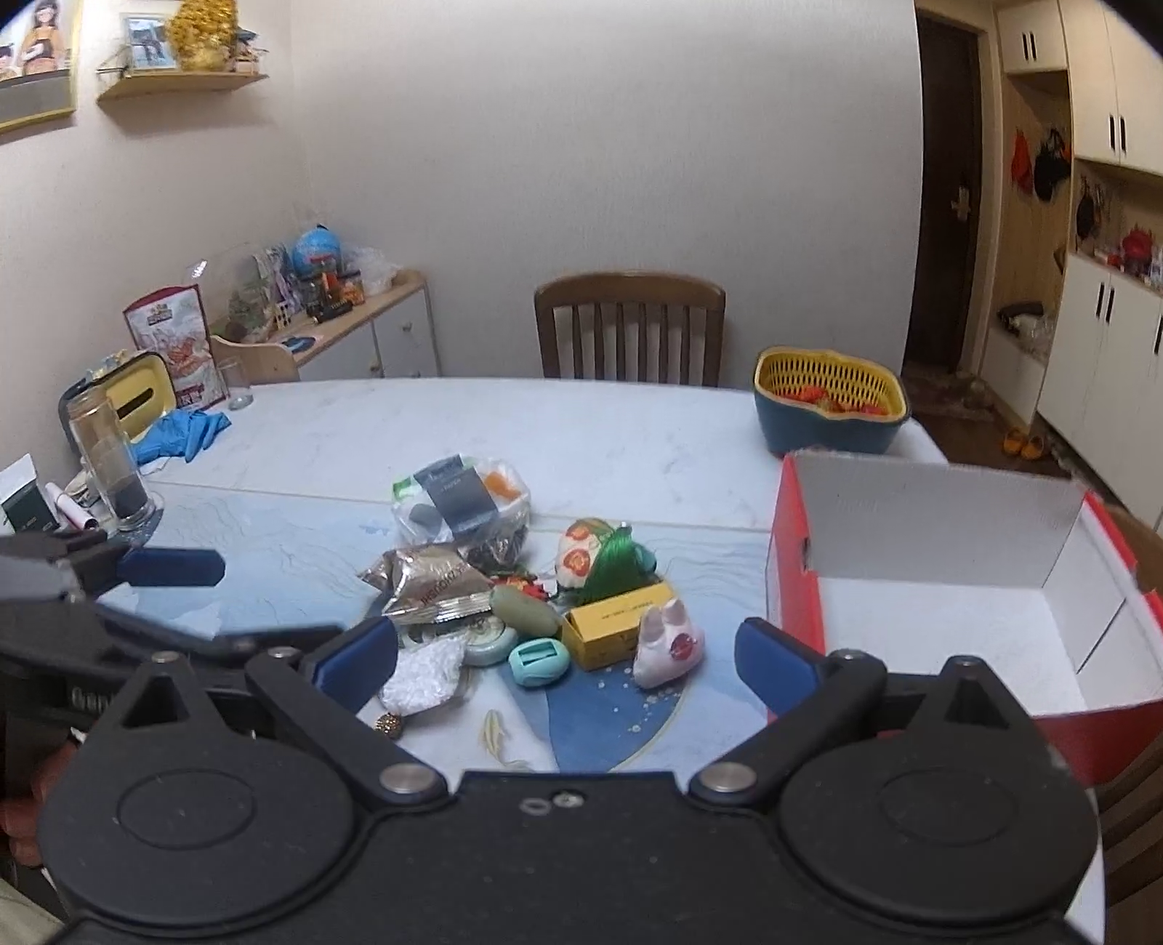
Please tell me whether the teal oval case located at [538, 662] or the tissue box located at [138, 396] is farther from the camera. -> tissue box
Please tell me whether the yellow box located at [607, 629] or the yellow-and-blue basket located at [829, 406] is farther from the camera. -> yellow-and-blue basket
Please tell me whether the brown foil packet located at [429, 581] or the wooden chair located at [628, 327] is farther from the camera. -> wooden chair
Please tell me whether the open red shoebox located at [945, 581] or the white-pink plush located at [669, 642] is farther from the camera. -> open red shoebox
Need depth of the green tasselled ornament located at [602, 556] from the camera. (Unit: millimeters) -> 384
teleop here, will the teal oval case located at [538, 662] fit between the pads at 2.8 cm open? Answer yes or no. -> no
